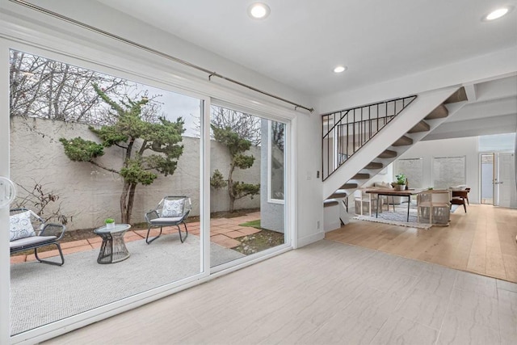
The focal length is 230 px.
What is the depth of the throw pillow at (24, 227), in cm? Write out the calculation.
Edge pixels: (18, 213), (23, 238)
Actual size ≈ 18.1 cm
Size in pixels = √((23 - 18)² + (238 - 213)²) = 25 px
Distance from the camera = focal length · actual size / size in pixels = 230 · 18.1 / 25 = 166.5 cm
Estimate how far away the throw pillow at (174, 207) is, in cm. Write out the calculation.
Edge pixels: (161, 208), (184, 208)
Actual size ≈ 23.0 cm
Size in pixels = 184 - 161 = 23 px
Distance from the camera = focal length · actual size / size in pixels = 230 · 23.0 / 23 = 230.0 cm
